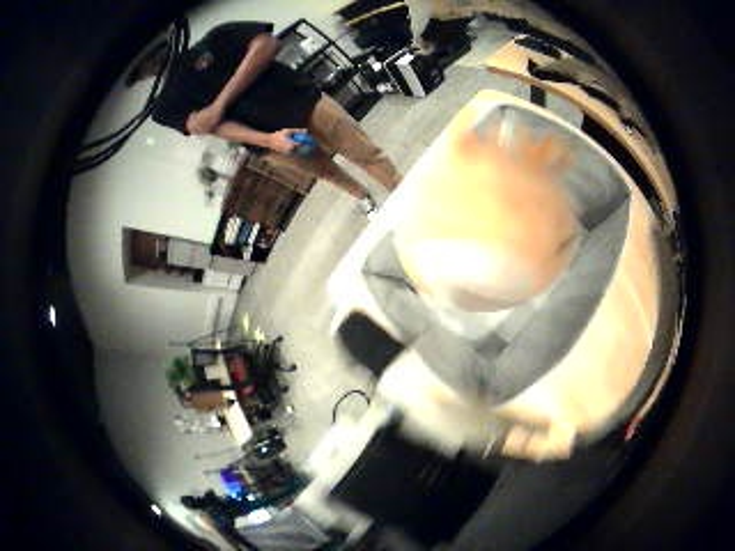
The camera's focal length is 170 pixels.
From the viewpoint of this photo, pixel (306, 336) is 5.5 feet away.
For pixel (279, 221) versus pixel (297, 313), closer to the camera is pixel (297, 313).
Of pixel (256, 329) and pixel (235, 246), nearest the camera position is pixel (235, 246).
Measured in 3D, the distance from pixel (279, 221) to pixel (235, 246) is 2.3 feet.
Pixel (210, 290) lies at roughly 7.5 feet from the camera.
